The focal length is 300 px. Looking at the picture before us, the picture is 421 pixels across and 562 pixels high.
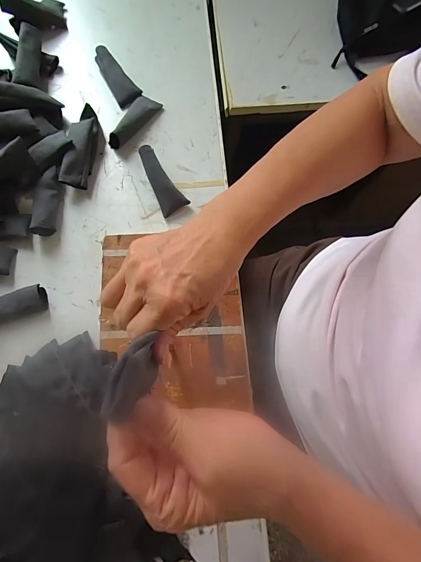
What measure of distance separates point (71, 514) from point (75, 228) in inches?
13.34

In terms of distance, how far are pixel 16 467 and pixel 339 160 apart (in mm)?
449

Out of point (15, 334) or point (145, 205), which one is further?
point (145, 205)

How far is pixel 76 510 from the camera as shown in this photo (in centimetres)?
32.9

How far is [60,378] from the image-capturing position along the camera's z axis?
347 millimetres

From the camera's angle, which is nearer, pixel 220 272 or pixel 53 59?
pixel 220 272

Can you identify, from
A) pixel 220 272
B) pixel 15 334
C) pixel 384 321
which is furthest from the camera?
pixel 15 334

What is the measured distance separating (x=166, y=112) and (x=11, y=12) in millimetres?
328

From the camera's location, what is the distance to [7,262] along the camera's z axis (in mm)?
388

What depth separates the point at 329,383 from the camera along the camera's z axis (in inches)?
12.96

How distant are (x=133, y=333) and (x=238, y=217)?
0.112 metres

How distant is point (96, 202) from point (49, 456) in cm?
32.3

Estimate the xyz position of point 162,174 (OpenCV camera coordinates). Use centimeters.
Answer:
(-7.1, -15.4, 41.6)

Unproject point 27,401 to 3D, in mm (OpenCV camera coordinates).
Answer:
(-217, 138, 345)

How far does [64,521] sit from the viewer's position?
326 mm

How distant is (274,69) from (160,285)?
1.636 ft

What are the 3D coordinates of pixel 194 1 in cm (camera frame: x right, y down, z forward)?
(-3.3, -52.5, 52.3)

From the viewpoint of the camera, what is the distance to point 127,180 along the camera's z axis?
0.440 meters

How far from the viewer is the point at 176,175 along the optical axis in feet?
1.468

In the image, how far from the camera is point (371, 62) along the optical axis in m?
0.517

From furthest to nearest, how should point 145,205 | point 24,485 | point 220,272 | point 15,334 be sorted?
1. point 145,205
2. point 15,334
3. point 24,485
4. point 220,272

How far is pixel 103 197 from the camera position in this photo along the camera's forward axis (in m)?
0.429

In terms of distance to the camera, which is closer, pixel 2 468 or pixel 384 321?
pixel 384 321
